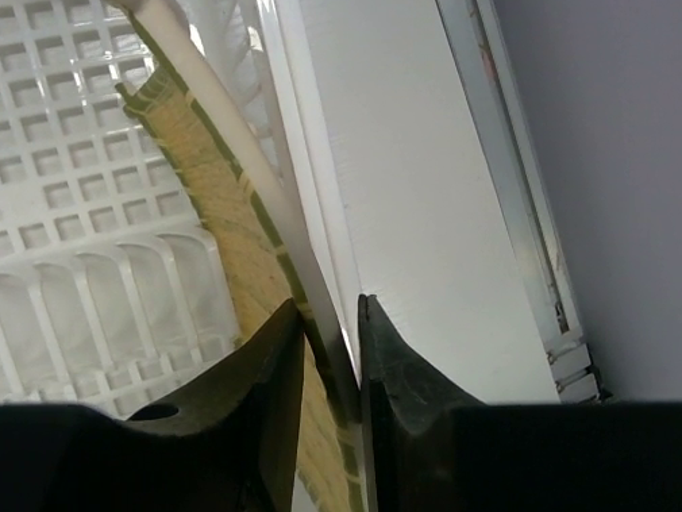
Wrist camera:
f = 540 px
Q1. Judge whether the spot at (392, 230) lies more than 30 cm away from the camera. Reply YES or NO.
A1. YES

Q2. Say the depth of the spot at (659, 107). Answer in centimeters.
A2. 28.4 cm

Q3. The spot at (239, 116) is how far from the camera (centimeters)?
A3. 11.6 cm

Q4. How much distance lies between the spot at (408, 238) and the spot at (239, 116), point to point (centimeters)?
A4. 27.7 cm

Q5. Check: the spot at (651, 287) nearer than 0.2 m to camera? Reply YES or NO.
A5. NO

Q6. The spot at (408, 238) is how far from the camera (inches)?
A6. 15.1 in

